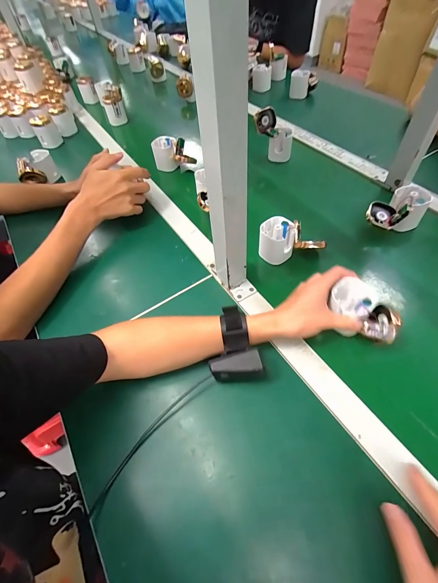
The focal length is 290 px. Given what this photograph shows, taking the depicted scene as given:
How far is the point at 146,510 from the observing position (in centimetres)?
34.7

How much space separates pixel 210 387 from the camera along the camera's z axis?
0.402 metres

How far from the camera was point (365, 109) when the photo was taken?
955 mm

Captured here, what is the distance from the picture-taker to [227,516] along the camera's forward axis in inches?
13.30

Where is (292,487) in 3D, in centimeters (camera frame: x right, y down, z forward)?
(8.5, 22.8, 34.2)

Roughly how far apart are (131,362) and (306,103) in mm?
1038

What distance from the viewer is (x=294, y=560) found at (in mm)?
302

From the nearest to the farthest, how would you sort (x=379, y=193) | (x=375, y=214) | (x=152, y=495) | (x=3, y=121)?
(x=152, y=495)
(x=375, y=214)
(x=379, y=193)
(x=3, y=121)

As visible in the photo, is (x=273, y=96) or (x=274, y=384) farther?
(x=273, y=96)

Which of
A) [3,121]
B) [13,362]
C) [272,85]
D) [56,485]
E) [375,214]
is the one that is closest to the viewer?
[13,362]

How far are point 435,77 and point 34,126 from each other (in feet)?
3.210

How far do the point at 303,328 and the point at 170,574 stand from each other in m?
0.306

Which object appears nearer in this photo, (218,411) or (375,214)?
(218,411)

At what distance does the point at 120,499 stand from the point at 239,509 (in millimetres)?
142

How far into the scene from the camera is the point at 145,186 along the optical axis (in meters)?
0.585

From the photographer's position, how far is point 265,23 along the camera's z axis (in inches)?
47.97

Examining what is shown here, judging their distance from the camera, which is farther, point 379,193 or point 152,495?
point 379,193

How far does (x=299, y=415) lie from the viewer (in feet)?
1.231

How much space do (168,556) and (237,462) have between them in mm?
116

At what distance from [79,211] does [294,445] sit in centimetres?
51.8

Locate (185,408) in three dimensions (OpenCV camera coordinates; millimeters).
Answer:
(-45, 158, 393)

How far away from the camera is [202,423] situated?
386 mm

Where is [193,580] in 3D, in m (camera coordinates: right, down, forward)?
(-0.026, 0.297, 0.305)
